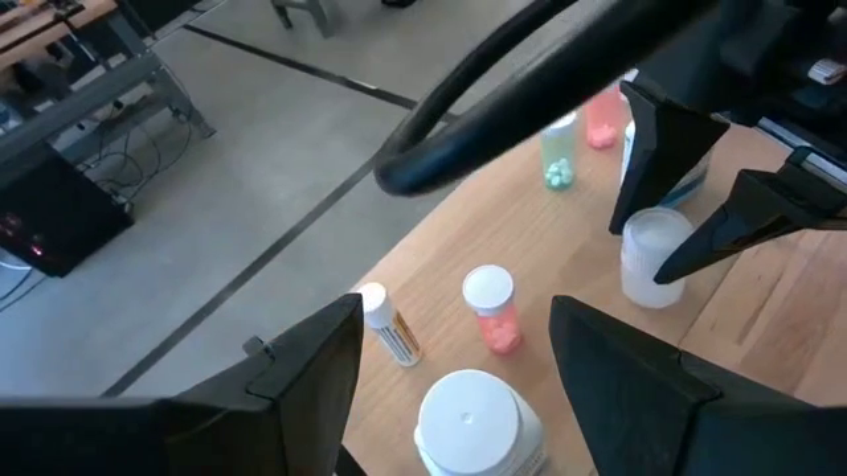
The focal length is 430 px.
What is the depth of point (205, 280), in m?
1.85
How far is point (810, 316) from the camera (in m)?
0.36
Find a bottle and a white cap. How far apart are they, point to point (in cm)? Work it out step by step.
Bottle: pixel (384, 319), depth ≈ 22.9 cm
White cap: pixel (490, 284), depth ≈ 22.2 cm
Offset across the image ≈ 5.9 cm
Depth offset = 22.9 - 22.2 = 0.7 cm
Total distance = sqrt(offset across the image^2 + depth offset^2) = sqrt(5.9^2 + 0.7^2) = 5.9 cm
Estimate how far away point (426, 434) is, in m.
0.16
